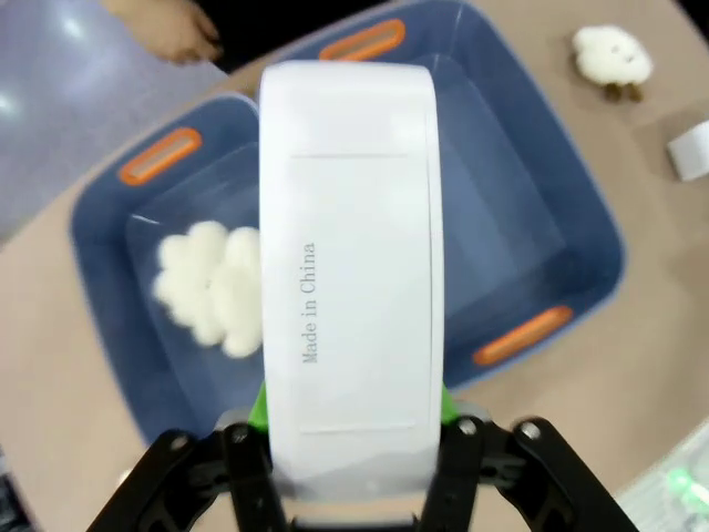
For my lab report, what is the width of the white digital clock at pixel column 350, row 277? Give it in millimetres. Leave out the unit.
48

